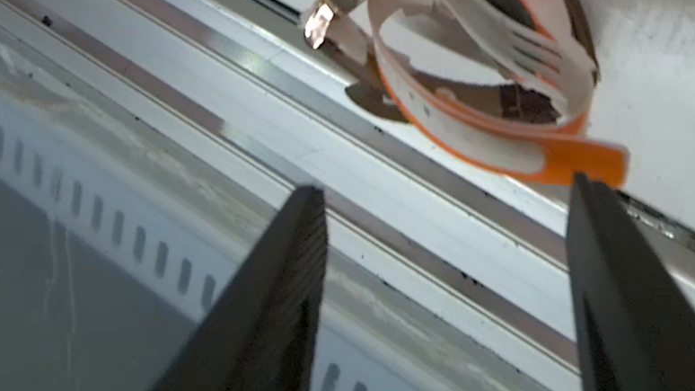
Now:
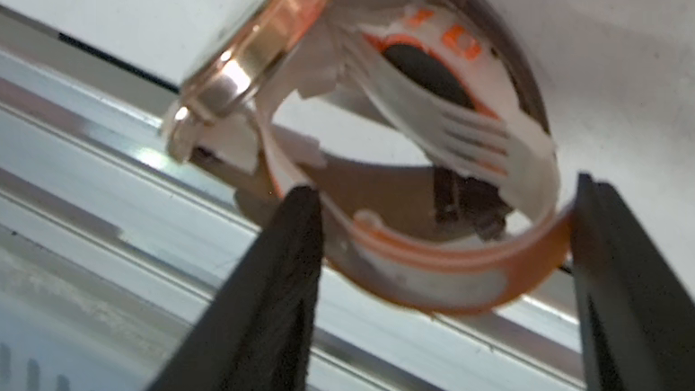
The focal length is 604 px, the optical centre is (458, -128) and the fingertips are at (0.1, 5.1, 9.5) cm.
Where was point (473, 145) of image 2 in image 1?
[534, 60]
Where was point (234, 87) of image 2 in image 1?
out of view
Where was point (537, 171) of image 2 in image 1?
[579, 83]
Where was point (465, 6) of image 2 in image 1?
out of view
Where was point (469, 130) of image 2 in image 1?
[532, 48]
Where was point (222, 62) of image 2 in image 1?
out of view
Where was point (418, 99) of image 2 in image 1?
[495, 20]
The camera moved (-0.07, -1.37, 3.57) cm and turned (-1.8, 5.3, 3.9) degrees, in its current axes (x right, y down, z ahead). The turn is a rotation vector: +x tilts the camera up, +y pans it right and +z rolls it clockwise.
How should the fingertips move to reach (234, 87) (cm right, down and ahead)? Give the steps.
Match in image 1: out of view, so can't triangulate
Estimated depth ≈ 11.0 cm
Right of the camera ≈ -4.1 cm
Down from the camera ≈ 3.6 cm
From the fingertips = (right, down, depth) - fingertips = (-4.1, 3.6, 11.0) - (0.1, 5.1, 9.5) = (-4.2, -1.5, 1.5) cm
Would closing now pinch that exact spot? no
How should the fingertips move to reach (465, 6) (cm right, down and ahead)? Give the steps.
Match in image 1: out of view, so can't triangulate
Estimated depth ≈ 12.4 cm
Right of the camera ≈ 0.1 cm
Down from the camera ≈ 2.6 cm
From the fingertips = (right, down, depth) - fingertips = (0.1, 2.6, 12.4) - (0.1, 5.1, 9.5) = (0.0, -2.5, 2.9) cm
Would closing now pinch that exact spot? no
